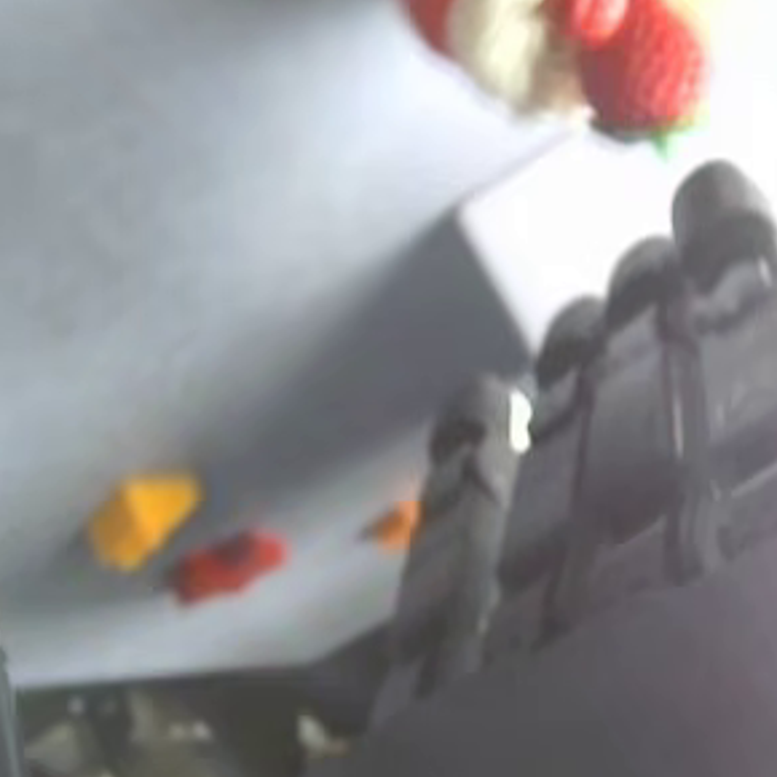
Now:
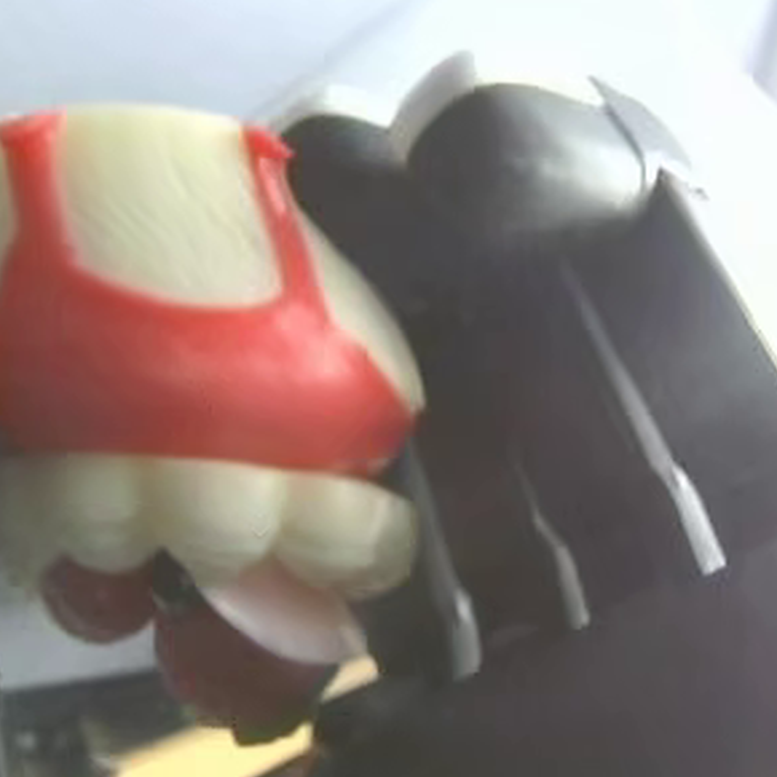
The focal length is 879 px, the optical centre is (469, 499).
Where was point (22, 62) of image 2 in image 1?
[336, 105]
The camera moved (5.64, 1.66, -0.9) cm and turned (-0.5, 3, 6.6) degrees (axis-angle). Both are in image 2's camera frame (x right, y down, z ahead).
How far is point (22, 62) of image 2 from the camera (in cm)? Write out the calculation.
Same point in image 1: (336, 105)
Lens distortion: small
Without the rotation = (336, 105) rotated by (0.5, -3, -6.6) degrees = (242, 112)
Parallax in x = 242 − 22 = 220 px
Pixels from centre = 242 − 469 = -227 px
Depth = (focal length × move right − pixels from centre × move ahead) / parallax = (879 × 5.64 − (-227) × (-0.9)) / 220 = (4957.56 − 204.3) / 220 = 4753.26 / 220 = 21.6 cm
